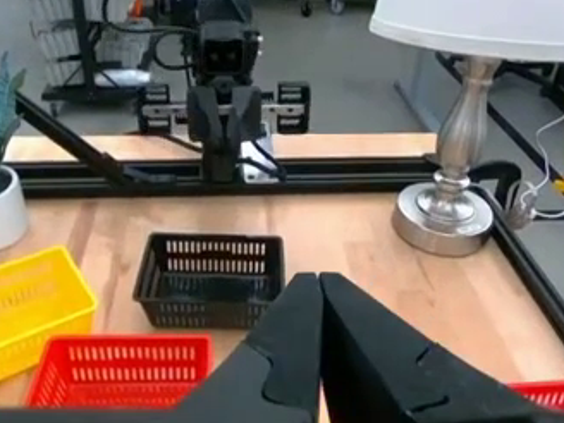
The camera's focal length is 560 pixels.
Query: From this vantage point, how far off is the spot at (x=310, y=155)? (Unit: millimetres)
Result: approximately 907 millimetres
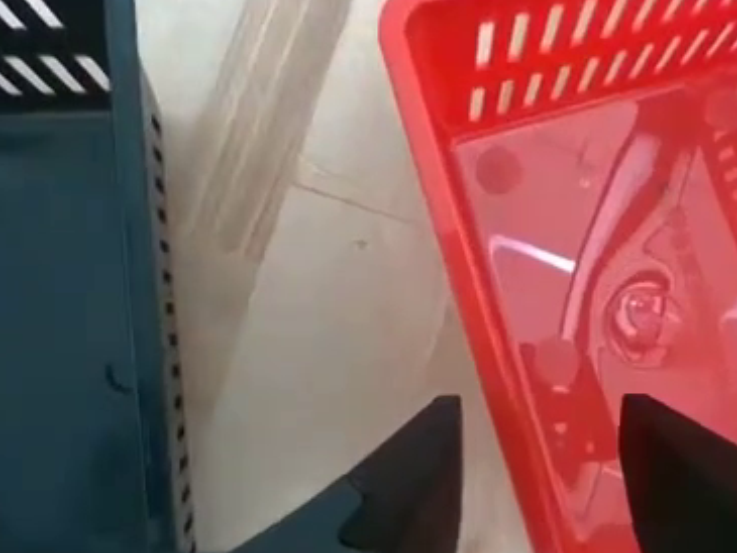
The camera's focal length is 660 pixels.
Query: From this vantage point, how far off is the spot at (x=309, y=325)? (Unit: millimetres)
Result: approximately 170 millimetres
